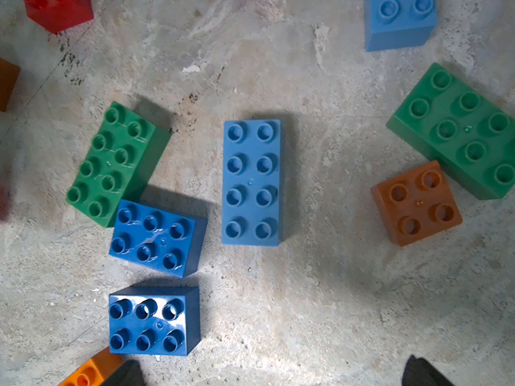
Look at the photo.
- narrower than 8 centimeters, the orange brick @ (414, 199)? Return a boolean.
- true
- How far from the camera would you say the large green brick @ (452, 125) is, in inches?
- 6 inches
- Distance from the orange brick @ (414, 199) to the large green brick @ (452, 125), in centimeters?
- 4 centimeters
